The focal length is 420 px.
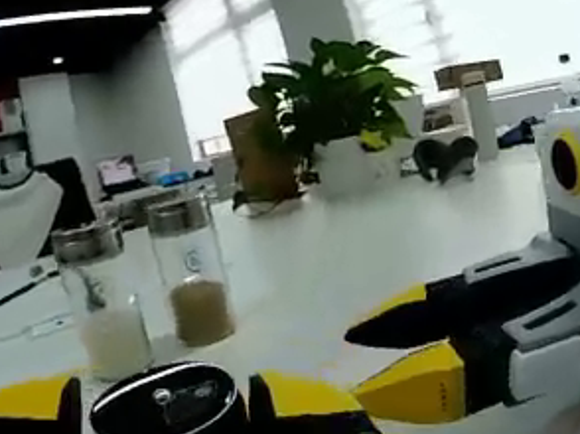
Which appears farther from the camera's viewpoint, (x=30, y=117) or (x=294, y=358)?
(x=30, y=117)

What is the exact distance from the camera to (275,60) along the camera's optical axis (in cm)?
319.2

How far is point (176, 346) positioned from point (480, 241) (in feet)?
1.138

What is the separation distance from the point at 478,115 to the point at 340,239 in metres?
0.648

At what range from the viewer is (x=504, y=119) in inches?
80.22

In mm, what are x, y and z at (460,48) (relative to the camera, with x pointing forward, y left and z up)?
(2132, -1050, 921)

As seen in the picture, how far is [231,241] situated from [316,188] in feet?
1.671

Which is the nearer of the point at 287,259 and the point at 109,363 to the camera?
the point at 109,363

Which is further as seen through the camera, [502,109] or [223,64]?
[223,64]

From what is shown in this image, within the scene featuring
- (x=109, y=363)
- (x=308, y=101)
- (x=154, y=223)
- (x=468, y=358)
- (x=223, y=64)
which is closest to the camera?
(x=468, y=358)

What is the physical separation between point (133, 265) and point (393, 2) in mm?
2362

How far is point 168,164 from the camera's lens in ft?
12.457

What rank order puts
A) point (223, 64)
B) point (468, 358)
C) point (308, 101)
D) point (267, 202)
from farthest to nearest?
point (223, 64)
point (267, 202)
point (308, 101)
point (468, 358)

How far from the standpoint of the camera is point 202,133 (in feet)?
13.699

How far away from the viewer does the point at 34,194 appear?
39.85 inches

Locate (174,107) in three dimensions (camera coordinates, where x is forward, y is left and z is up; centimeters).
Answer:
(435.5, 124.9, 122.0)

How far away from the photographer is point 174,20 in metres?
3.939

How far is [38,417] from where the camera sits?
7.0 centimetres

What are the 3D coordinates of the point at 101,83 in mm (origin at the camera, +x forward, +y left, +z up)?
(4962, 2475, 1818)

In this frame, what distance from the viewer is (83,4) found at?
11.863 ft

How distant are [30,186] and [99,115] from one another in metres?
4.451

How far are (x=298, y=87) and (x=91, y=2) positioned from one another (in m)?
3.961

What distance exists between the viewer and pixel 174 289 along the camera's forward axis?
12.87 inches
